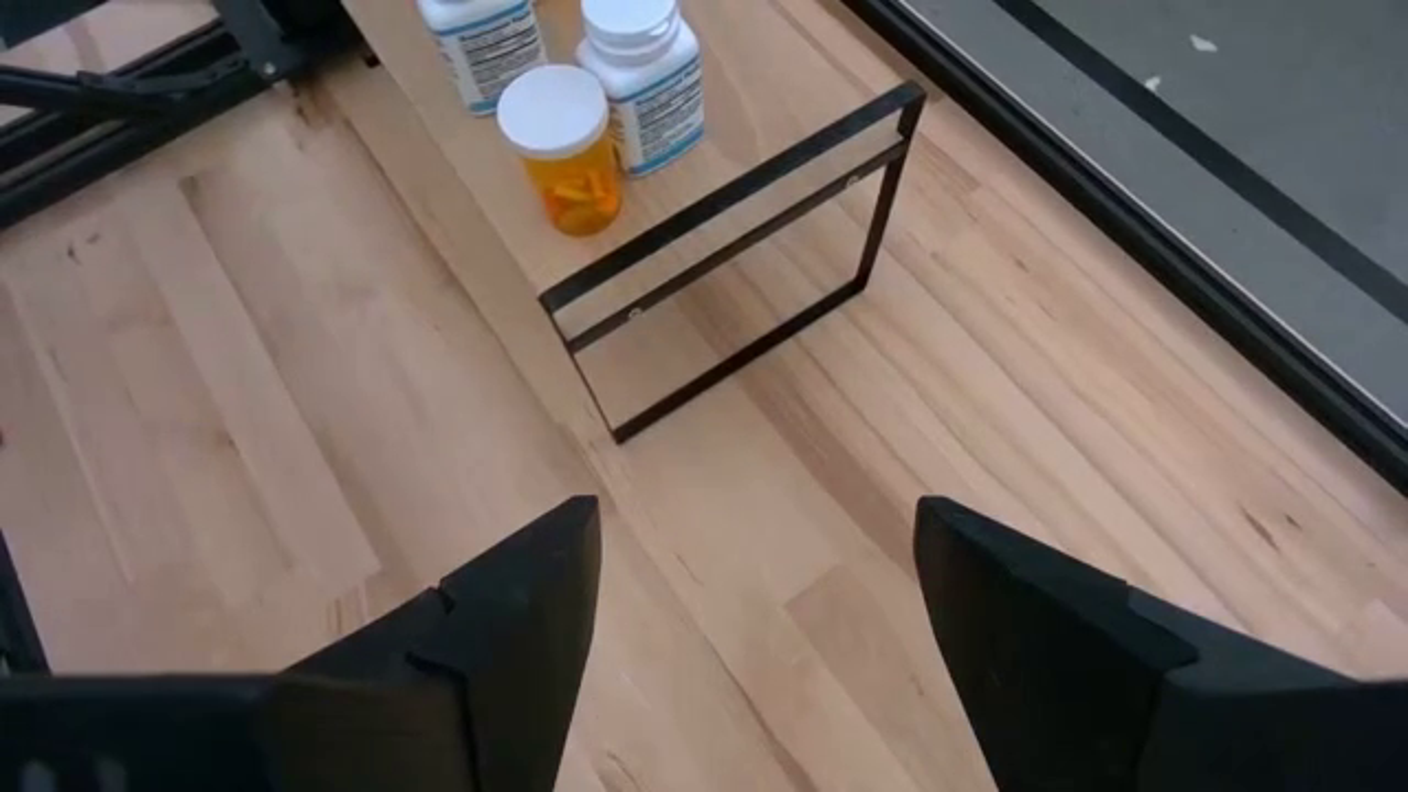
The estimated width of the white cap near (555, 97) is 4.5 cm.
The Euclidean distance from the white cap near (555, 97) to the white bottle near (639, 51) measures 3.9 cm.
